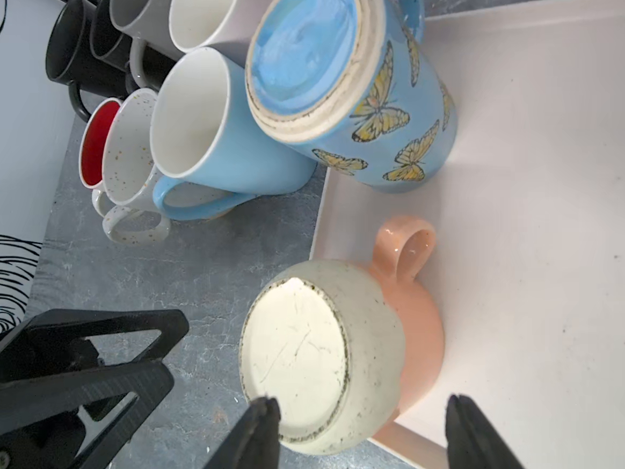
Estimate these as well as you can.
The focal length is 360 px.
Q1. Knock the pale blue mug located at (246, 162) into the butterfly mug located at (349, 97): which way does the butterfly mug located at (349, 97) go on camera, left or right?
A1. Right.

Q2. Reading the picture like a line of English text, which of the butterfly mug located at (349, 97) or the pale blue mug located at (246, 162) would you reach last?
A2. The butterfly mug.

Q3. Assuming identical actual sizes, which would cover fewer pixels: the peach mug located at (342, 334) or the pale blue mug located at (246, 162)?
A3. The pale blue mug.

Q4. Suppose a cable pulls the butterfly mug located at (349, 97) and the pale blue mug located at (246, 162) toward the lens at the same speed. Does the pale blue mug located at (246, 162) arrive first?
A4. No.

